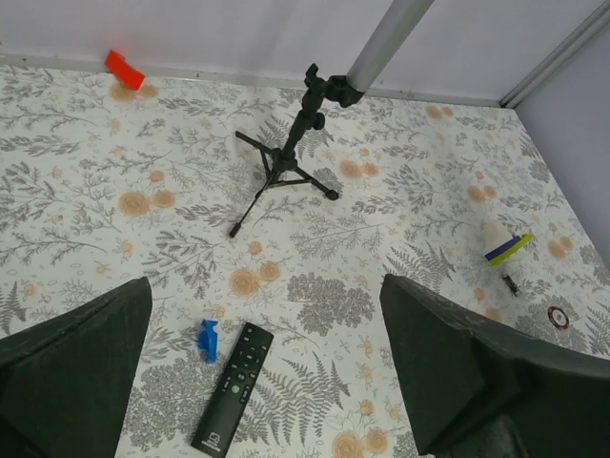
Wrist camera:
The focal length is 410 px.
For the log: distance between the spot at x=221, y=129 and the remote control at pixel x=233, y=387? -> About 39.4cm.
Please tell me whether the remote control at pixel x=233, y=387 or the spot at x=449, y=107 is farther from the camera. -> The spot at x=449, y=107.
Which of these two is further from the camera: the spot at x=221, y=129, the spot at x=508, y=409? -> The spot at x=221, y=129.
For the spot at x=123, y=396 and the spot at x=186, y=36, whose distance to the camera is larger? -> The spot at x=186, y=36.
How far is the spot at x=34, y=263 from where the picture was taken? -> About 45.2cm.
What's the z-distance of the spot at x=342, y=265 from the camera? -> About 60.8cm.
